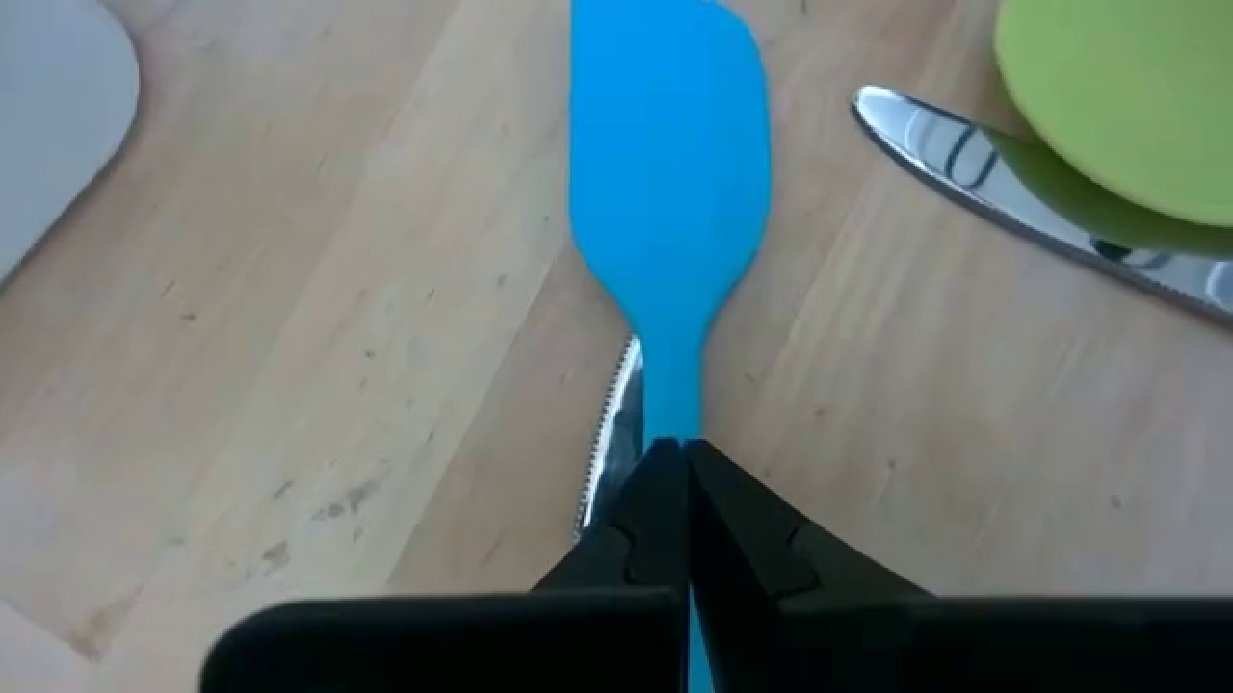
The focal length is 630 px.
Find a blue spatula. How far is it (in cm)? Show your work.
Pixel: (669, 124)
Endpoints: (573, 223), (763, 223)
Span in pixels = 763 - 573 = 190 px
Real span ≈ 3.4 cm
Distance = focal length · real span / span in pixels = 630 · 3.4 / 190 = 11.3 cm
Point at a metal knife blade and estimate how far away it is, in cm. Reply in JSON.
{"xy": [995, 172], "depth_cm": 10.8}
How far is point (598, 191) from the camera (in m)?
0.11
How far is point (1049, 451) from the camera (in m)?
0.11
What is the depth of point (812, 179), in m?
0.11
